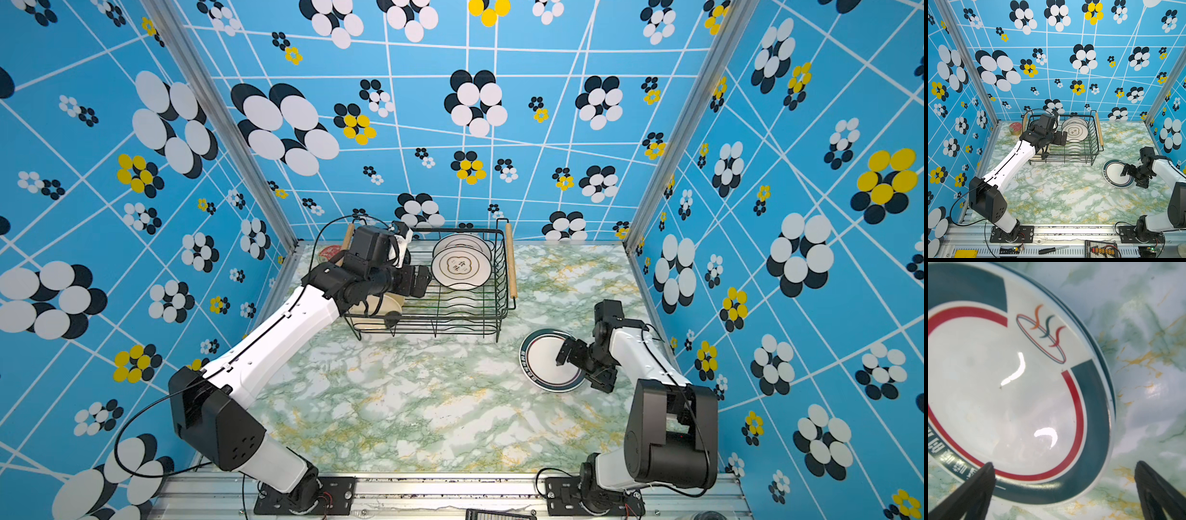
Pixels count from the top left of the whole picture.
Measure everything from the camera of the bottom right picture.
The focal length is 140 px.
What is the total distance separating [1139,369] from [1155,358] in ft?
0.036

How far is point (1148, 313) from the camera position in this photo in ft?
0.262

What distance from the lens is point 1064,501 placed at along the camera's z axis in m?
0.126

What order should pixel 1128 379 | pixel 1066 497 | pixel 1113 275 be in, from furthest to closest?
pixel 1066 497 > pixel 1128 379 > pixel 1113 275

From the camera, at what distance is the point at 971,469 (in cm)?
15.3

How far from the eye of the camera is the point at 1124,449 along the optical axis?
0.122m

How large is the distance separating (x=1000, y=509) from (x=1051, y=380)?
0.768 feet

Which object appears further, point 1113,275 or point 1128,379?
point 1128,379

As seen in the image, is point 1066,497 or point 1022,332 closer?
point 1022,332

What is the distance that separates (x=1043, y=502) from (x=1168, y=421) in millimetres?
124

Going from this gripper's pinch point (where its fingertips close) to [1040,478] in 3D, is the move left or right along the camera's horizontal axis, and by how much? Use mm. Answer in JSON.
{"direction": "left", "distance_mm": 19}

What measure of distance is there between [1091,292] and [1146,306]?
0.106ft

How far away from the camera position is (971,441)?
0.476 feet

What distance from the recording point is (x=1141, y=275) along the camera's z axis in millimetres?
74

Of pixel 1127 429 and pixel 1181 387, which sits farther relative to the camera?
pixel 1127 429

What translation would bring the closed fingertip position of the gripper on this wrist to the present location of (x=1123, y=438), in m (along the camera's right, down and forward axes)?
(0.052, -0.011, 0.023)

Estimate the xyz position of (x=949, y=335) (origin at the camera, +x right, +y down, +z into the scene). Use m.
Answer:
(-0.072, -0.035, 0.100)

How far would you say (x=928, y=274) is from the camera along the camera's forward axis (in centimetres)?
7.7

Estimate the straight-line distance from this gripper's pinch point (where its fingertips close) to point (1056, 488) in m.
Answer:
0.048

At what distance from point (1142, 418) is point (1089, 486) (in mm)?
63

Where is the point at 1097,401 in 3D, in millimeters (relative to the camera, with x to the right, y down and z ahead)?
(24, 6, 83)

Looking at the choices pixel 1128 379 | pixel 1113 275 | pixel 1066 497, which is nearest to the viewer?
pixel 1113 275

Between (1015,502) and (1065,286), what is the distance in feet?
0.582

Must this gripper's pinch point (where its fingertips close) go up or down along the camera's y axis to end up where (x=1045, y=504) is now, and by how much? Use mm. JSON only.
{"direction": "down", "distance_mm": 48}

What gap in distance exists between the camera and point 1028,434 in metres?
0.123

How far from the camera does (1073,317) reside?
0.072m

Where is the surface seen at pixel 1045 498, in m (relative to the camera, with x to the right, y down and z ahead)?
(-0.010, 0.093, 0.135)
